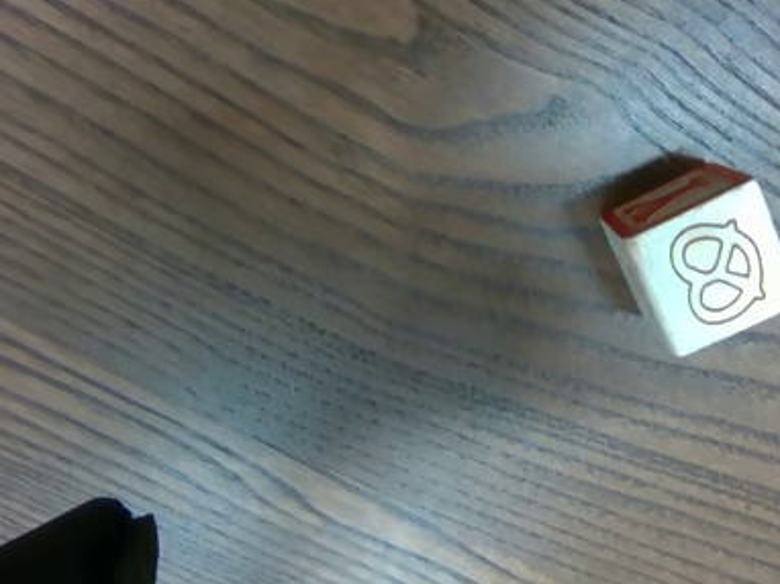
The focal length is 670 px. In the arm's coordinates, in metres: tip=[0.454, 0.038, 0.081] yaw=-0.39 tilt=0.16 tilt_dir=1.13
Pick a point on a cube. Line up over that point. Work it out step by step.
Cube: at (691, 233)
Going straight down, the gripper lands at: (454, 338)
Gap right in the image ≈ 0.048 m
Gap up in the image ≈ 0.035 m
Image right, in the arm's axes = (cos(yaw), sin(yaw)) = (cos(-0.39), sin(-0.39)) = (0.925, -0.380)
Image up, in the arm's axes = (-sin(yaw), cos(yaw)) = (0.380, 0.925)
Move = gap right · image right + gap up · image up = 0.048 · (0.925, -0.380) + 0.035 · (0.380, 0.925) = (0.058, 0.014) m
Target = tip + move = (0.454, 0.038) + (0.058, 0.014) = (0.512, 0.052) m
Length of the move = √(0.058² + 0.014²) = 0.060 m
Lined up to begin with (within 0.02 m)? 0.060 ≥ 0.02, so no
